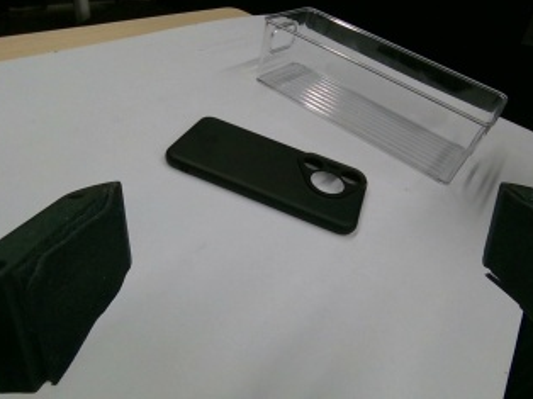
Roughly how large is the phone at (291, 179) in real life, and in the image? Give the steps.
Actual span ≈ 16.0 cm
Edge pixels: (181, 137), (360, 206)
Apparent span = √((360 − 181)² + (206 − 137)²) = 192 px
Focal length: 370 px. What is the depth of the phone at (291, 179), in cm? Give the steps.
Distance from the camera = focal length × actual span ÷ apparent span = 370 × 16.0 ÷ 192 = 30.8 cm
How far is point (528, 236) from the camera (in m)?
0.078
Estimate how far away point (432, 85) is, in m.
0.424
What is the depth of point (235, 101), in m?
0.400
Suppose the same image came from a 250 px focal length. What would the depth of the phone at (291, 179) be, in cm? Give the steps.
Distance from the camera = focal length × actual span ÷ apparent span = 250 × 16.0 ÷ 192 = 20.8 cm
